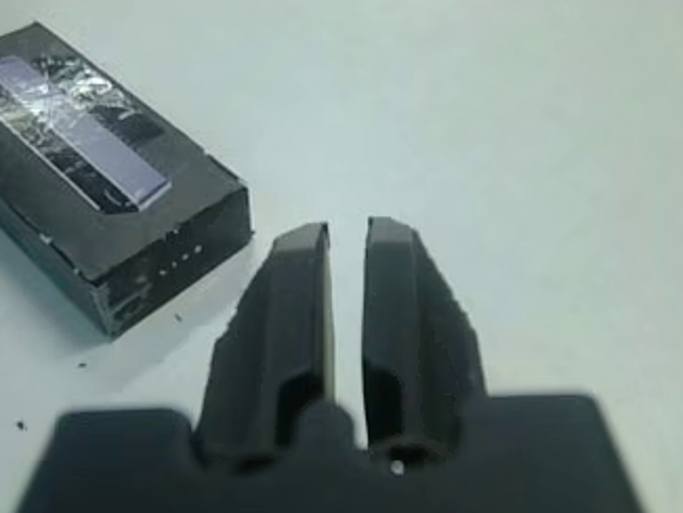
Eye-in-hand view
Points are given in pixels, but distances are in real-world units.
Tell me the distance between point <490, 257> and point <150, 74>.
15.5 cm
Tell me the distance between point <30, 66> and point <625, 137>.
22.6 cm
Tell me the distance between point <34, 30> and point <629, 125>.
23.5 cm
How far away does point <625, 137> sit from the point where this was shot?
25.4 cm
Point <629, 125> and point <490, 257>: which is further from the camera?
point <629, 125>
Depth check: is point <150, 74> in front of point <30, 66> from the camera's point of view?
nope
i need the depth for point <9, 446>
15.7 cm
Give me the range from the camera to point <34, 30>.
22.6 cm
